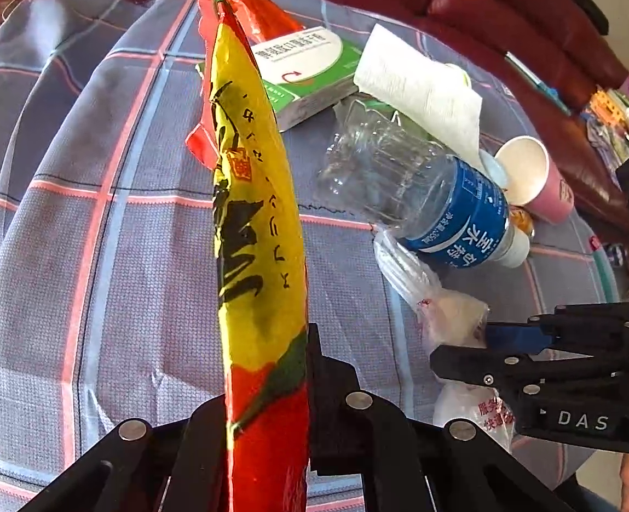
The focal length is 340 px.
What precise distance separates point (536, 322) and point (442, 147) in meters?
0.115

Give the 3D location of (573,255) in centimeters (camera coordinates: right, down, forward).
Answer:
(31.9, 0.0, 32.6)

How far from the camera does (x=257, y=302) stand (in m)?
0.063

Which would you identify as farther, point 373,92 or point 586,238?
point 586,238

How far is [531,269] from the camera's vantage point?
273 millimetres

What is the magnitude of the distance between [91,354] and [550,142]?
989 mm

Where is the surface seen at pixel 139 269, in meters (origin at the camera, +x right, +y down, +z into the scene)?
(-0.087, 0.007, 0.153)

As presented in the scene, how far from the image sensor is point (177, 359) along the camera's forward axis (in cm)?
14.1

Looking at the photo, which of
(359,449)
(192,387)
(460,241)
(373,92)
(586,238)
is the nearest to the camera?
(359,449)

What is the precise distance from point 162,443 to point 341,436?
0.042 meters

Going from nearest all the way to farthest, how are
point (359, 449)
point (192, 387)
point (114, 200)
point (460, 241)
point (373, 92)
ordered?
1. point (359, 449)
2. point (192, 387)
3. point (114, 200)
4. point (460, 241)
5. point (373, 92)

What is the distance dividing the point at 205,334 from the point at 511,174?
0.301 metres

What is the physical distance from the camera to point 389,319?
19.3cm

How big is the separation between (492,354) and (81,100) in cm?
29.5

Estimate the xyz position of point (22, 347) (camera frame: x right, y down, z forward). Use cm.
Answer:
(-13.6, 4.4, 11.0)

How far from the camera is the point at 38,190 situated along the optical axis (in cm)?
14.4

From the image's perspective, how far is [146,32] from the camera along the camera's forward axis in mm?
241

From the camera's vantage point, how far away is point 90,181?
0.162 meters

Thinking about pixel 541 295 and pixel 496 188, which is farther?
pixel 541 295

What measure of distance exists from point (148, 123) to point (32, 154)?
0.093 m

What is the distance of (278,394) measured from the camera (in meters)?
0.062

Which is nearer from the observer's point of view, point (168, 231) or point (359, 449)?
point (359, 449)

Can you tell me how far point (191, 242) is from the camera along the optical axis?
6.70 inches
